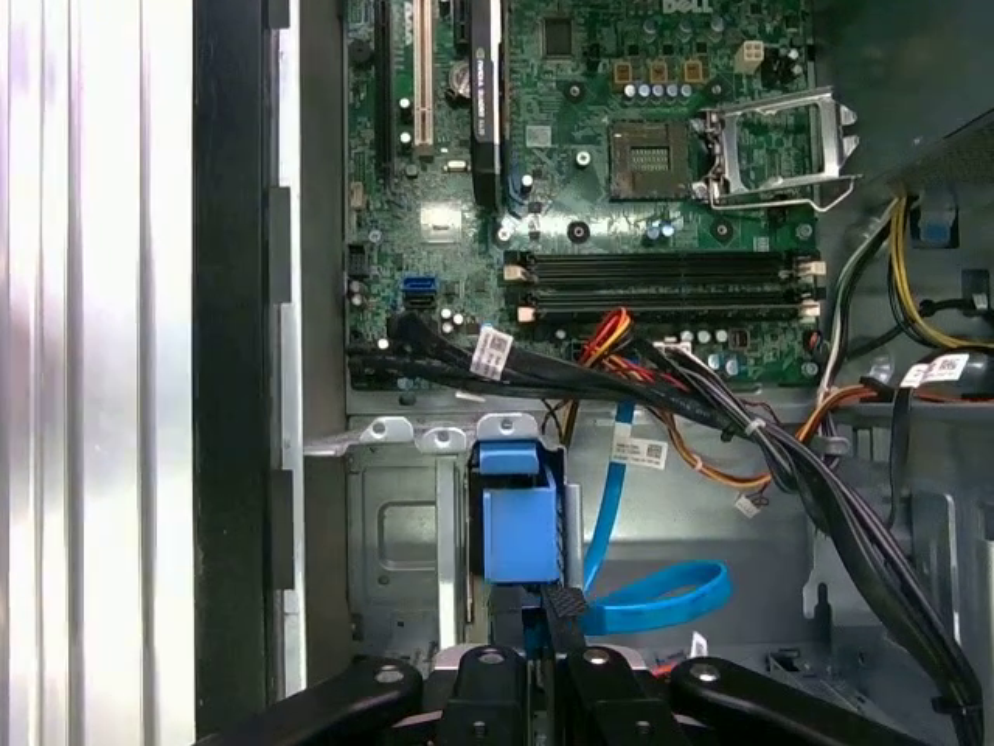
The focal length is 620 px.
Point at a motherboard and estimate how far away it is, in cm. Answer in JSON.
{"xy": [536, 190], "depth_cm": 32.1}
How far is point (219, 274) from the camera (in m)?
0.160
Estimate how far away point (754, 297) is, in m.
0.309
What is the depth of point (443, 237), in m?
0.319
